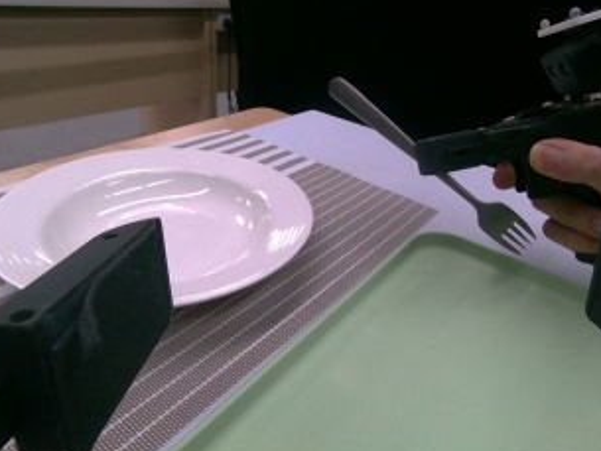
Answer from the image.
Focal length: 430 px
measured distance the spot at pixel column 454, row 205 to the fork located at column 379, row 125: 20 cm
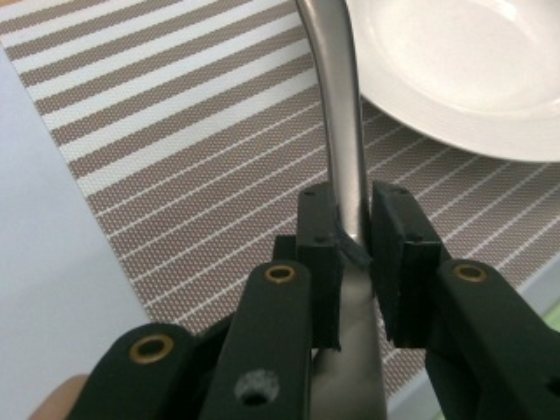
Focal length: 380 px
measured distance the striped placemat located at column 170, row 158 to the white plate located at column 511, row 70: 21 cm
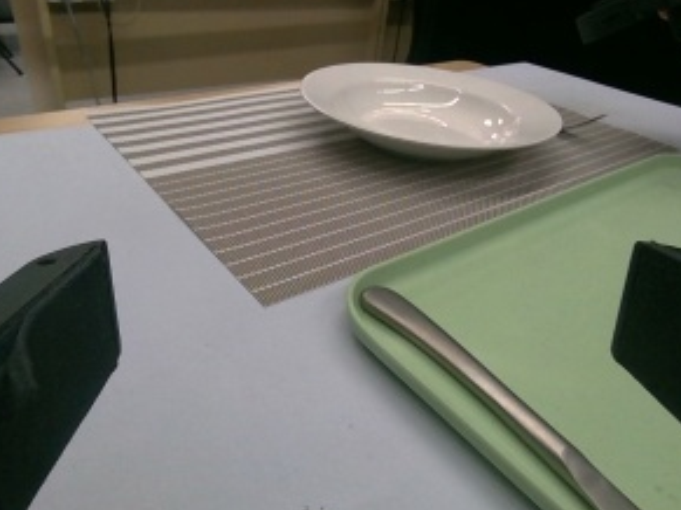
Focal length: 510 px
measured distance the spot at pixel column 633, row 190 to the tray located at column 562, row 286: 17 cm
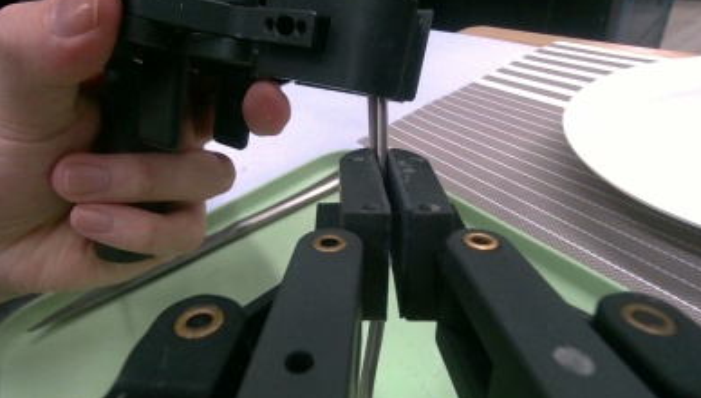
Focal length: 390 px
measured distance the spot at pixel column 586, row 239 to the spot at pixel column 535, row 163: 8 cm
